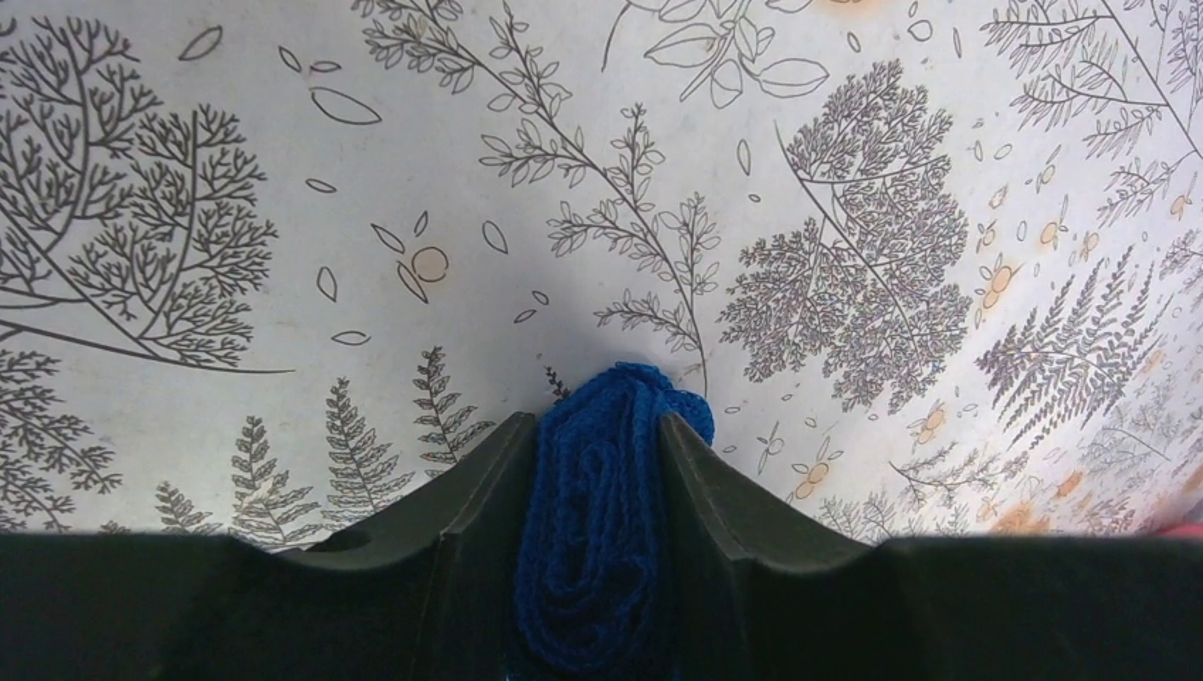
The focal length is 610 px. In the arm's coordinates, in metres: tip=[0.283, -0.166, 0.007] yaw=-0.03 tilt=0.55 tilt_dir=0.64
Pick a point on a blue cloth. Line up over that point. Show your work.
Blue cloth: pixel (595, 632)
Going straight down, the gripper lands at: (593, 426)
Offset right in the image ≈ -0.019 m
Offset up in the image ≈ -0.016 m
Image right, in the arm's axes = (cos(yaw), sin(yaw)) = (cos(-0.03), sin(-0.03)) = (1.000, -0.030)
Image up, in the arm's axes = (-sin(yaw), cos(yaw)) = (0.030, 1.000)
Move = offset right · image right + offset up · image up = -0.019 · (1.000, -0.030) + (-0.016) · (0.030, 1.000) = (-0.019, -0.015) m
Goal = tip + move = (0.283, -0.166) + (-0.019, -0.015) = (0.264, -0.181) m
Distance to move = √((-0.019)² + (-0.015)²) = 0.024 m
Already lined up (within 0.02 m)? 0.024 ≥ 0.02, so no
